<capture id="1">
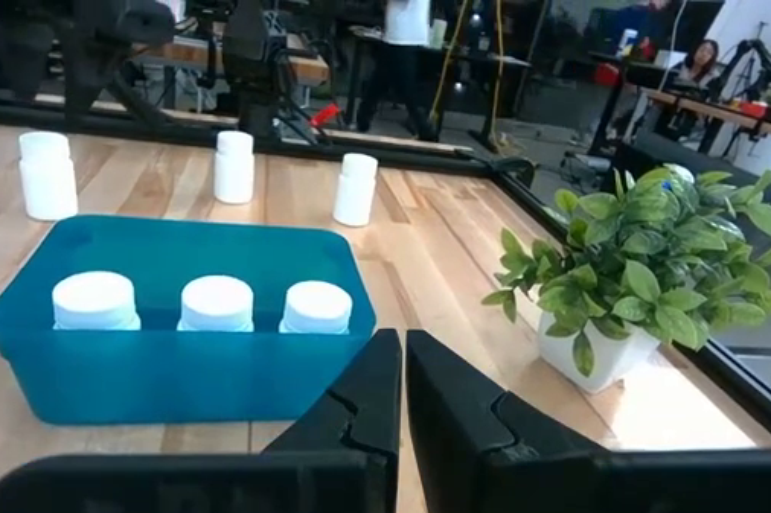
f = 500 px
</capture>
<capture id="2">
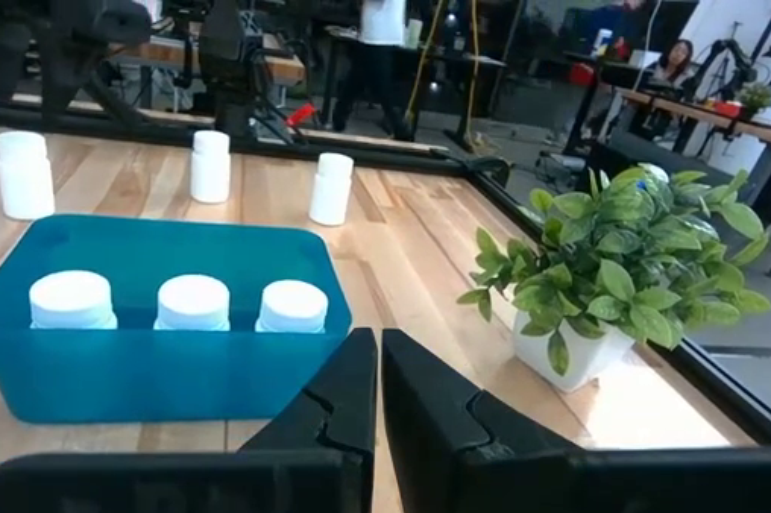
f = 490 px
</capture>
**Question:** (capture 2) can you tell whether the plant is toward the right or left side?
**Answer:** right

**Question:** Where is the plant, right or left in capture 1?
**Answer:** right

